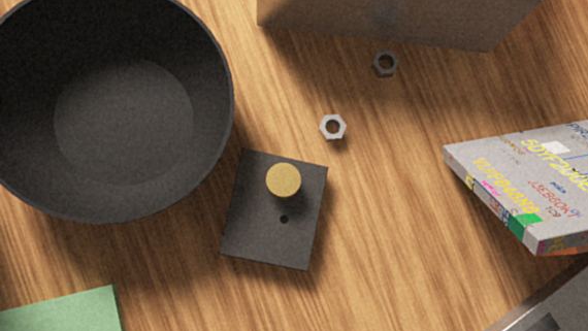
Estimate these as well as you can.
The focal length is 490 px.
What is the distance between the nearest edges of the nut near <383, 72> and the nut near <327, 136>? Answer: Approximately 1.7 in
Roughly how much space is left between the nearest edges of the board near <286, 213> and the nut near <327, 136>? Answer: Approximately 0.8 in
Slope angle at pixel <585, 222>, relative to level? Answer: Approximately 49 deg
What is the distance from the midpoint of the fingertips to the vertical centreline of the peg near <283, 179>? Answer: Approximately 3.3 in
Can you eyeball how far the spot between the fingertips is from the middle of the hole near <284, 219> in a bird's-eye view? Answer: Approximately 2.4 in
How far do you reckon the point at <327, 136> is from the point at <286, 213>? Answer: Approximately 2.3 in
